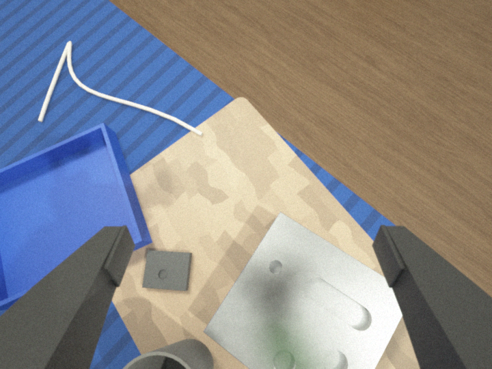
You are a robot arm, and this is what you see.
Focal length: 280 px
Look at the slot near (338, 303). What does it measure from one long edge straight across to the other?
approx. 1.0 inches
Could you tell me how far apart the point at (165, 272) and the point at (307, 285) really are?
approx. 7.5 inches
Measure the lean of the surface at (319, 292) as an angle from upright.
approx. 90 degrees
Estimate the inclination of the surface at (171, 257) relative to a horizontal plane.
approx. 0 degrees
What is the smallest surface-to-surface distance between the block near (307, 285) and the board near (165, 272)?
approx. 2.0 inches
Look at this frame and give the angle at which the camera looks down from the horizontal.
approx. 73 degrees
